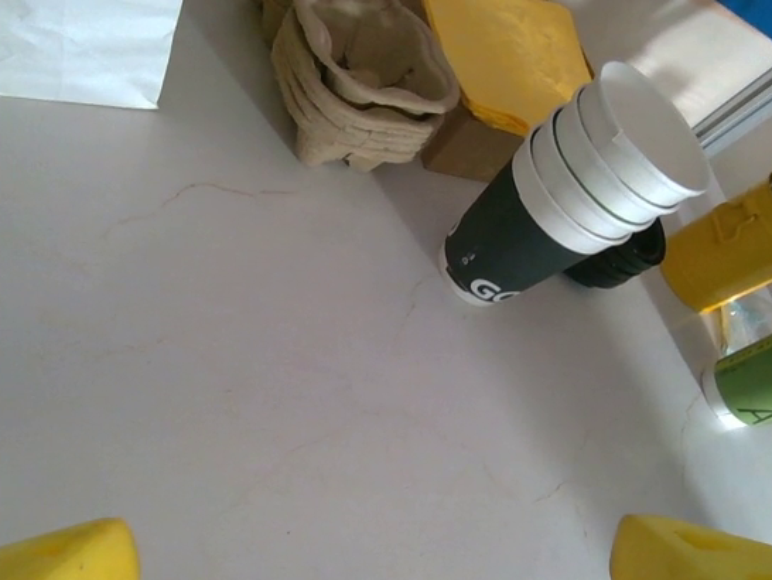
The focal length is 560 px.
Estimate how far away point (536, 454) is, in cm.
37.3
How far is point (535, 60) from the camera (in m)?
0.501
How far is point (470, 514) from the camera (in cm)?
32.7
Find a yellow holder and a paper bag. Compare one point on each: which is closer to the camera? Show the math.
Yellow holder: pixel (745, 246), depth: about 50.1 cm
Paper bag: pixel (60, 50), depth: about 27.6 cm
Comparison: 27.6 < 50.1
Closer to the camera: paper bag
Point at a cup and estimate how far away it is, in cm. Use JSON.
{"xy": [761, 385], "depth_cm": 46.1}
